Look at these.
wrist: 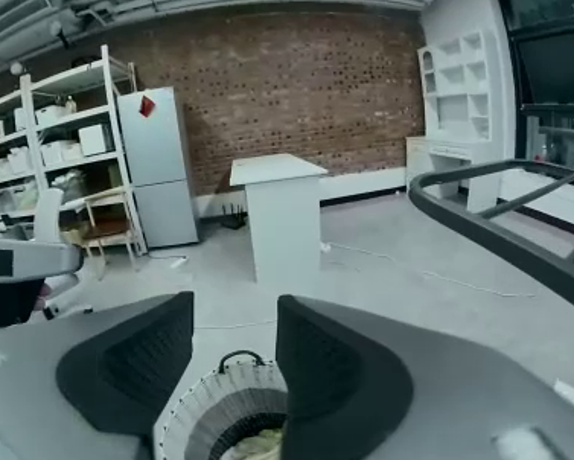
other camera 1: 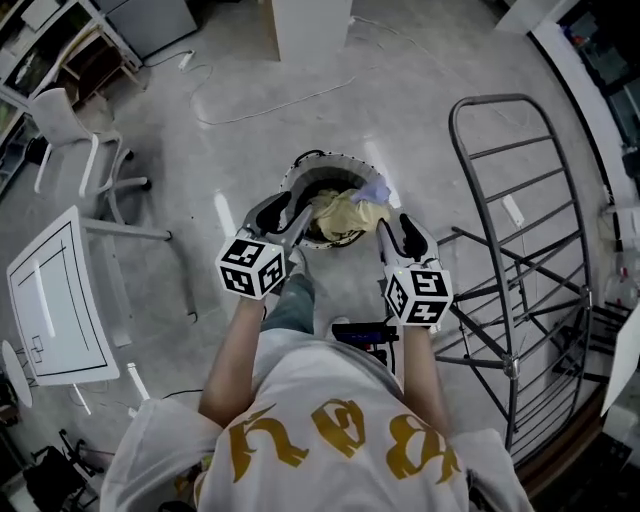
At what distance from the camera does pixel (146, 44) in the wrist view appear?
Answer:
roughly 1.59 metres
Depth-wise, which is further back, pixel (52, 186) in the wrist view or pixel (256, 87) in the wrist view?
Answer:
pixel (256, 87) in the wrist view
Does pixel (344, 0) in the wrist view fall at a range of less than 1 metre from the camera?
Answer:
nope
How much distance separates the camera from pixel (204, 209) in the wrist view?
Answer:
roughly 2.49 metres
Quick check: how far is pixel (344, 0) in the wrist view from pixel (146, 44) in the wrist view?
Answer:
roughly 2.33 metres
